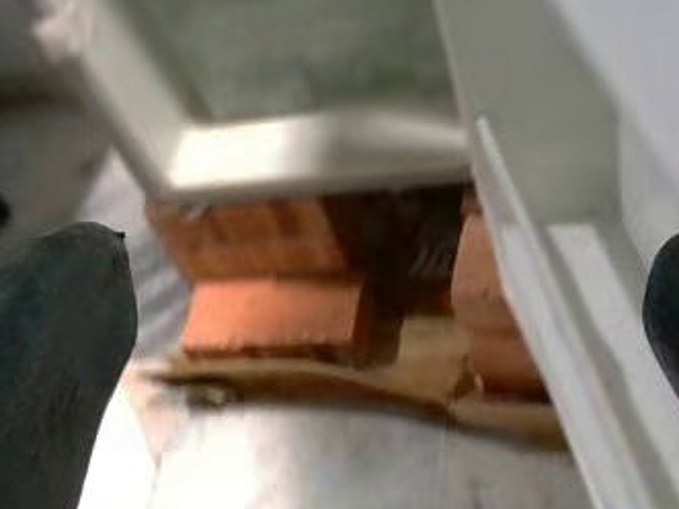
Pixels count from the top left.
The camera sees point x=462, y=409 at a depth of 826mm.
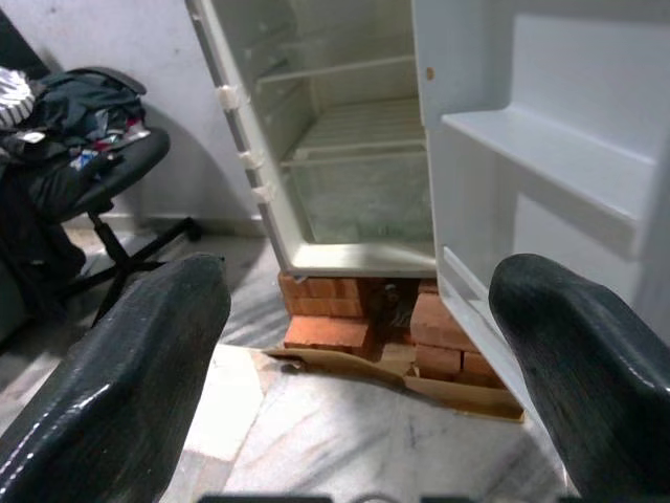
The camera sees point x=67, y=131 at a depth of 1144mm.
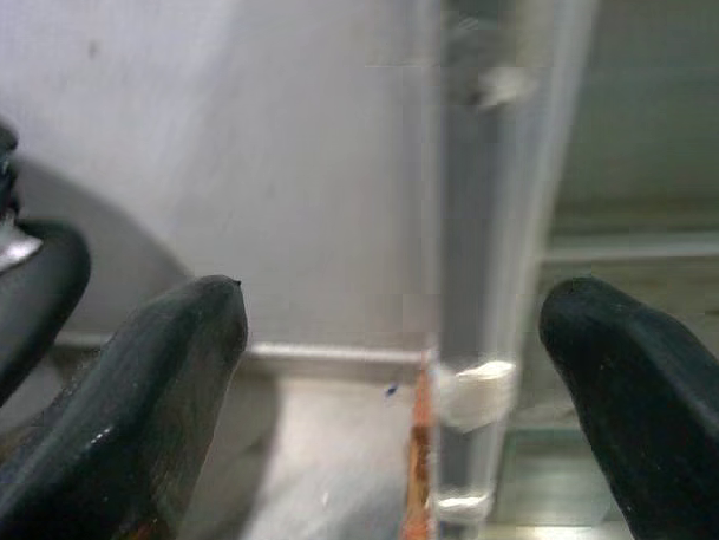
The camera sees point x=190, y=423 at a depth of 75mm.
